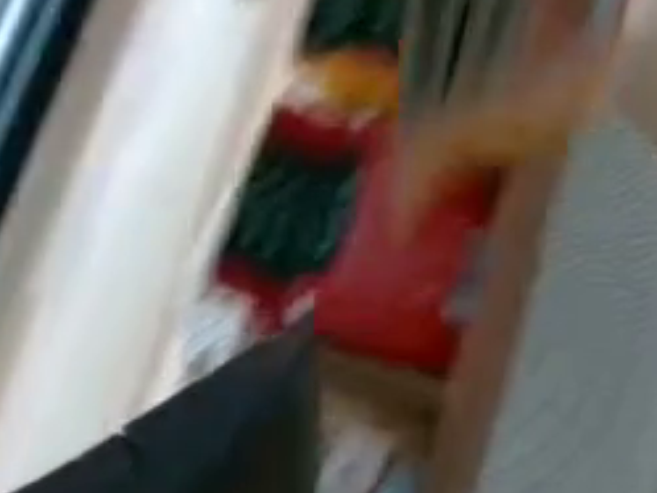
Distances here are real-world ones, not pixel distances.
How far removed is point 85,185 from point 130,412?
0.100m

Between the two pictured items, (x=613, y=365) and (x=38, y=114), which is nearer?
(x=613, y=365)

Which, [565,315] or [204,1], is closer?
[565,315]

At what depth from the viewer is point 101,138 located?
38.2 cm

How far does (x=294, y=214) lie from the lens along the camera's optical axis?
26.0 cm

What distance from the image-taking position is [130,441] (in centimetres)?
7.6

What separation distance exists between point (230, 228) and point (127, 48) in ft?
0.528

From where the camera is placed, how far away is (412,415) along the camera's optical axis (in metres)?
0.259

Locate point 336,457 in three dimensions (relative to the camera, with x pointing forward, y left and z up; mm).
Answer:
(249, -3, -61)

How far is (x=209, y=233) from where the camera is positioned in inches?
13.80

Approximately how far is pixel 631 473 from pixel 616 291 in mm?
61

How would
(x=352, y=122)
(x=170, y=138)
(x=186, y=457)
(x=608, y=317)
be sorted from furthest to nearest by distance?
(x=170, y=138) → (x=608, y=317) → (x=352, y=122) → (x=186, y=457)

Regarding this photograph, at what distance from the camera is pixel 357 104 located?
0.869ft

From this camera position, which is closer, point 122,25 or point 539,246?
point 539,246

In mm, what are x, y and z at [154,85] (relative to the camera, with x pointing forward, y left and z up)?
(381, 74, 70)

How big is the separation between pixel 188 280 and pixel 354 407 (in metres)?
0.119

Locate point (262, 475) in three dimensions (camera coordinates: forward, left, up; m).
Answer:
(0.081, 0.006, -0.021)

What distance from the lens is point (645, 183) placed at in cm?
29.4

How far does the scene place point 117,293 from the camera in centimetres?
36.0

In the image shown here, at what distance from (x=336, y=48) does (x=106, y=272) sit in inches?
5.88

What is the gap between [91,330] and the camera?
360mm

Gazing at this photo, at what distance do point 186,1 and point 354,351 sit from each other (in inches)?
8.01

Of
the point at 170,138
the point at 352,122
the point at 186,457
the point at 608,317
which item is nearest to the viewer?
the point at 186,457
